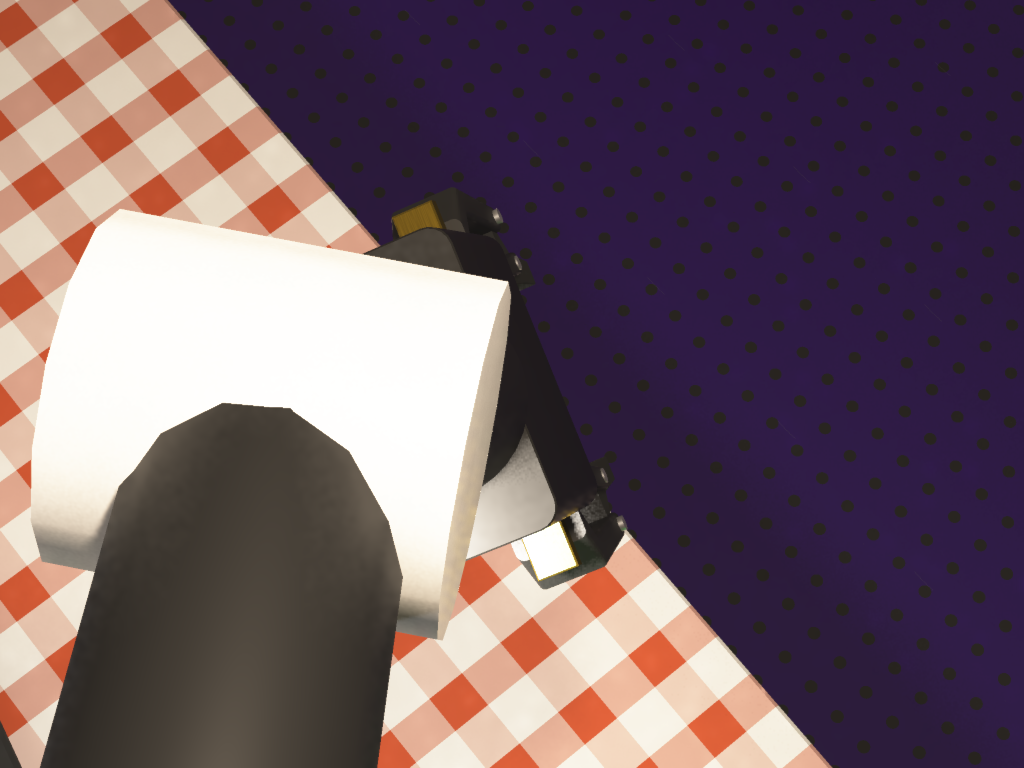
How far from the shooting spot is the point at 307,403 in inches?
14.64

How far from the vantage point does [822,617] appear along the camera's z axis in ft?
6.424

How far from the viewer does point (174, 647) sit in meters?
0.331

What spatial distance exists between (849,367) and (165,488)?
5.658ft

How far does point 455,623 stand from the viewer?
999mm

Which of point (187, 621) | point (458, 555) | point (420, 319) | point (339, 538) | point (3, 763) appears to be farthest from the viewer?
point (3, 763)

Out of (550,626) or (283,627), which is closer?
(283,627)

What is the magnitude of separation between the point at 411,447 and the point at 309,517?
0.95 inches

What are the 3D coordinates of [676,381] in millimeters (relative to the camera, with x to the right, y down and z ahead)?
(155, -2, 2036)

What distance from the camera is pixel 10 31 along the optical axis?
1.105 meters

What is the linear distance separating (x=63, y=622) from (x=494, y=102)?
4.000ft

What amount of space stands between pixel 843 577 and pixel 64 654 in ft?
3.623

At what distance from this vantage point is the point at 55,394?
374mm

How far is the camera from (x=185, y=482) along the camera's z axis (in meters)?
0.360

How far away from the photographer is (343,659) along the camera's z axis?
1.125 ft

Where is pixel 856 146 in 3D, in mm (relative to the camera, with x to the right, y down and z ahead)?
(338, -233, 2126)

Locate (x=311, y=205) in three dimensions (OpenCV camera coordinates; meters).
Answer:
(-0.099, -0.088, 1.073)

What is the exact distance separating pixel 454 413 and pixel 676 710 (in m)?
0.637

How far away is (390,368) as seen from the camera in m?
0.374

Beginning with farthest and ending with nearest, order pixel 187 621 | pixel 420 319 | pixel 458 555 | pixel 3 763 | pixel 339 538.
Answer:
pixel 3 763 > pixel 458 555 > pixel 420 319 > pixel 339 538 > pixel 187 621

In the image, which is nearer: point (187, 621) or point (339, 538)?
point (187, 621)

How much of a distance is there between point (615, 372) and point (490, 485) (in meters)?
1.522

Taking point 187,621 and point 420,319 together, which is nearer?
point 187,621
